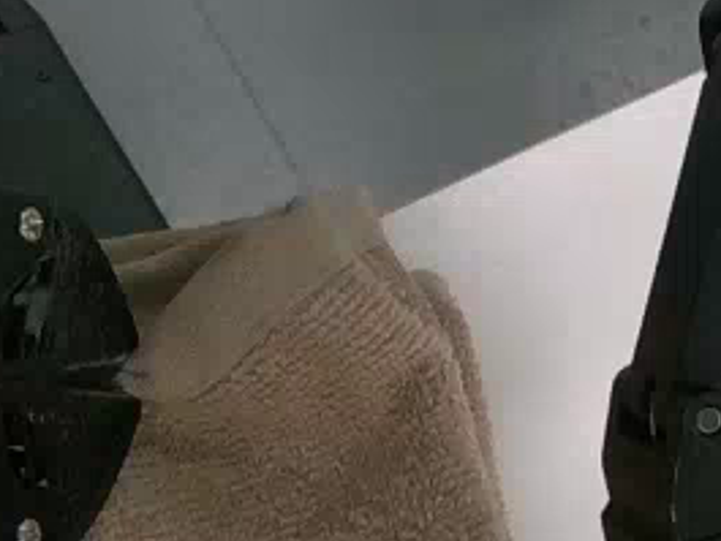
Q: Measure the straight-line distance from the point at <472, 199> to the point at <289, 93>. (in m) Format: JSON
A: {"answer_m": 0.97}
Q: Estimate the distance that separates the point at <300, 110> and the point at <314, 42>. (in m) Format: JSON
A: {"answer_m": 0.09}
Q: Checking: how far is the point at <300, 110> from my camera right now? (in m) Format: JSON
A: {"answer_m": 1.24}
